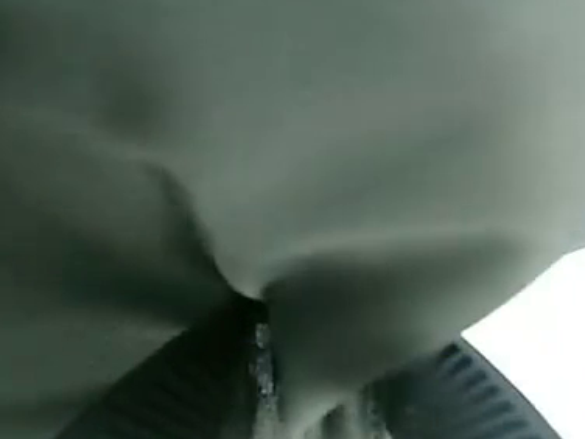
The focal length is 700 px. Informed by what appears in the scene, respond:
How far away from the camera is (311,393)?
0.116 meters

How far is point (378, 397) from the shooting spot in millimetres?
102

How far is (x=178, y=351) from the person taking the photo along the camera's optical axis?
112 mm

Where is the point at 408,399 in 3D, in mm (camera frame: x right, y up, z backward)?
(16, -26, -99)

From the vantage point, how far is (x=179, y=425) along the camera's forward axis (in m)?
0.096

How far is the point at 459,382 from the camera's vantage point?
0.334ft

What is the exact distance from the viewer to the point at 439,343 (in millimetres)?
114

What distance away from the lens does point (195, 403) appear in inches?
3.94

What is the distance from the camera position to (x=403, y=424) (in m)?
0.094

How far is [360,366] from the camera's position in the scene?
0.113 metres
